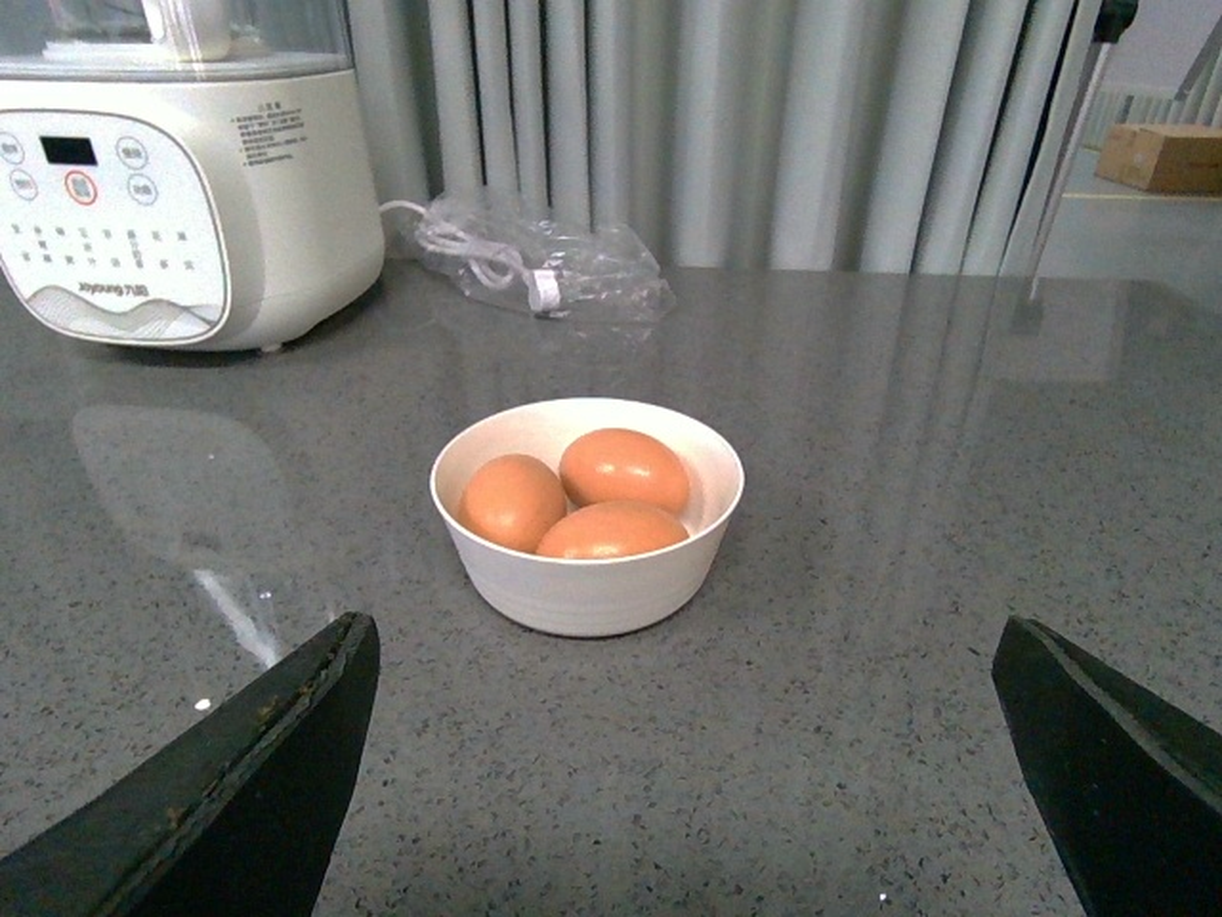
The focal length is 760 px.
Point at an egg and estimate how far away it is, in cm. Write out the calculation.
Location: (623, 469)
Edge pixels: (560, 461), (690, 477)
Size in the image = sqrt((690 - 560)^2 + (477 - 461)^2) = 131 px
Real size ≈ 5.5 cm
Distance = focal length * real size / size in the image = 760 * 5.5 / 131 = 31.9 cm
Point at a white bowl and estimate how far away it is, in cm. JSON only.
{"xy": [583, 585], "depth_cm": 25.0}
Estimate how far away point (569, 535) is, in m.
0.265
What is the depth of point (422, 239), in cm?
66.6
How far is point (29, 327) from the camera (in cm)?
55.3
